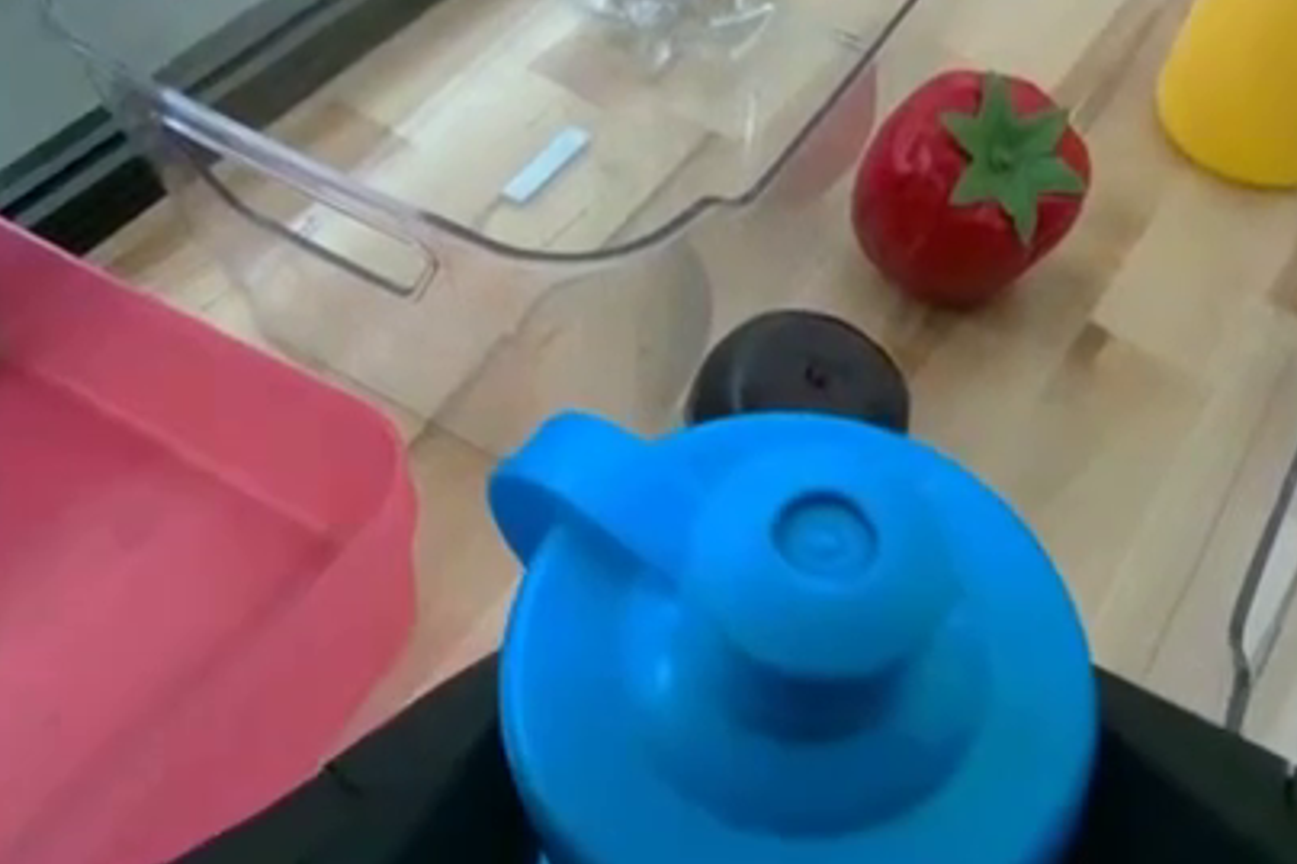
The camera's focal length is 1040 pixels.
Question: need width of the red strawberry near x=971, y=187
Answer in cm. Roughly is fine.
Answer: About 7 cm.

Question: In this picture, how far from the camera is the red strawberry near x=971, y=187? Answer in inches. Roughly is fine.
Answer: About 11 in.

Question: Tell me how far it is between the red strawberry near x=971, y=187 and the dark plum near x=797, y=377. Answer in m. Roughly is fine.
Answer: About 0.08 m.

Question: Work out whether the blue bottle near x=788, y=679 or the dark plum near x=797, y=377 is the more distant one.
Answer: The dark plum.

